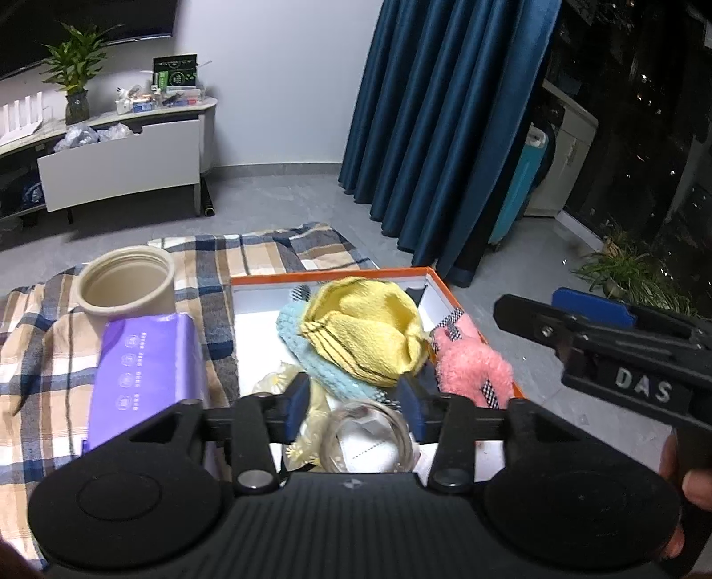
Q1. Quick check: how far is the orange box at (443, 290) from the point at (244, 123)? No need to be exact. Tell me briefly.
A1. About 1.47 m apart.

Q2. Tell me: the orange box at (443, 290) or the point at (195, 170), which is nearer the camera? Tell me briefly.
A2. The orange box at (443, 290) sits closer.

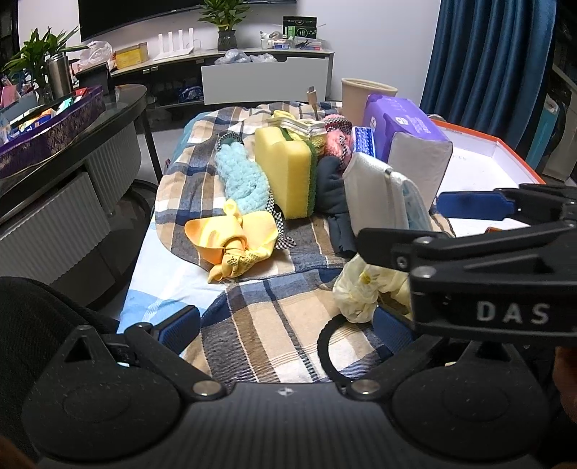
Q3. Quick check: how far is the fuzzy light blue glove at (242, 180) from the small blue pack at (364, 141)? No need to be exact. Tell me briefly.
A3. About 0.14 m apart.

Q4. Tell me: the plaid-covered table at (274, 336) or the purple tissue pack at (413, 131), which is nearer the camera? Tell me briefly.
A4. The plaid-covered table sits closer.

